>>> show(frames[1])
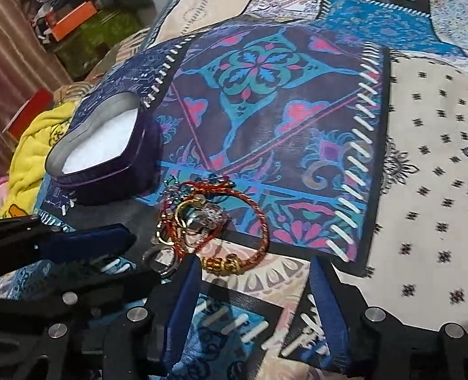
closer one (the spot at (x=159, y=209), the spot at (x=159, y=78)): spot at (x=159, y=209)
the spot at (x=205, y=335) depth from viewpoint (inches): 4.7
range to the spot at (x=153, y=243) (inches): 6.5
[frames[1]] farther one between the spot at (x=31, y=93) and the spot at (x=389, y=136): spot at (x=31, y=93)
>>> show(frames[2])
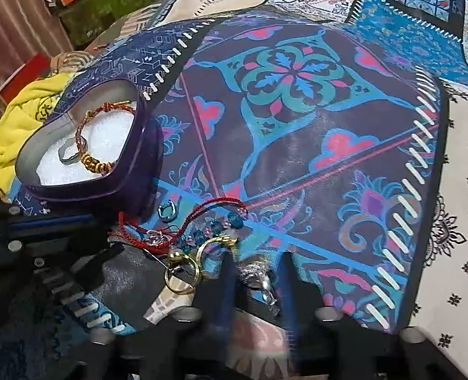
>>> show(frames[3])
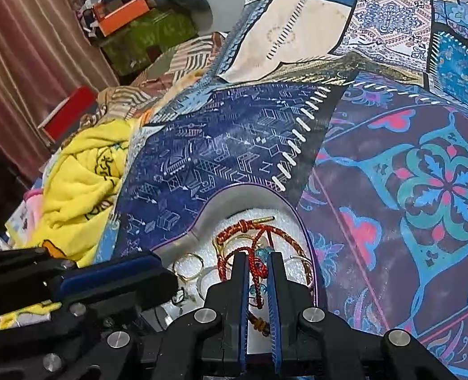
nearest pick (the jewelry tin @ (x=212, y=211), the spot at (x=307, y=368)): spot at (x=307, y=368)
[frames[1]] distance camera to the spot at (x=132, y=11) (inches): 56.6
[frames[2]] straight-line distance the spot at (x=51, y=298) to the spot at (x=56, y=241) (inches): 1.6
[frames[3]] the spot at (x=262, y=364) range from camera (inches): 4.7
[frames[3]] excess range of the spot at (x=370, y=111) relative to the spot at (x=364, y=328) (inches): 2.4
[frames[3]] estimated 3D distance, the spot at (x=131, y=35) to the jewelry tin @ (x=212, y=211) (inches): 58.8
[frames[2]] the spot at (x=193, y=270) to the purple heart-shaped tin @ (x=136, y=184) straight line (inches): 2.1
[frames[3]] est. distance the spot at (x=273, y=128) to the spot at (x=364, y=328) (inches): 6.1
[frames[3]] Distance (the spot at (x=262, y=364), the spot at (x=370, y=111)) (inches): 7.2
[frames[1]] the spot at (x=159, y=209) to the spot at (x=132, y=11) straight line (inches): 71.8
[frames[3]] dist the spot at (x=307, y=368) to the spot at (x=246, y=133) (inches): 7.1
